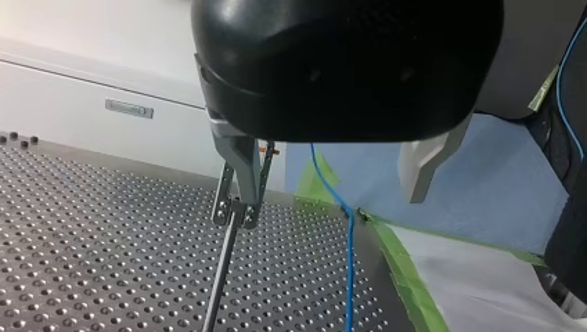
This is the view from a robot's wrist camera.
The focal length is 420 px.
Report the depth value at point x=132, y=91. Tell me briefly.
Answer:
Approximately 108.5 centimeters.
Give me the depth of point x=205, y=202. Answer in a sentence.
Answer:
It's about 58.8 centimeters away.
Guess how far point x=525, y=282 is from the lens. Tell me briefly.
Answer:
Approximately 66.0 centimeters.
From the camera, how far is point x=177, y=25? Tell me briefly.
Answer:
Maybe 128.7 centimeters.
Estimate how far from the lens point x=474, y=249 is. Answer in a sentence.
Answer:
The camera is 71.2 centimeters from point x=474, y=249.
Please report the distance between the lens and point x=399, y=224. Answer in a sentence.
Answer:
I'd say 72.9 centimeters.
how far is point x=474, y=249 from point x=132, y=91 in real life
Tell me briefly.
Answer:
About 88.3 centimeters, straight-line.
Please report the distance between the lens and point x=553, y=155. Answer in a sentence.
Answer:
Its depth is about 103.8 centimeters.
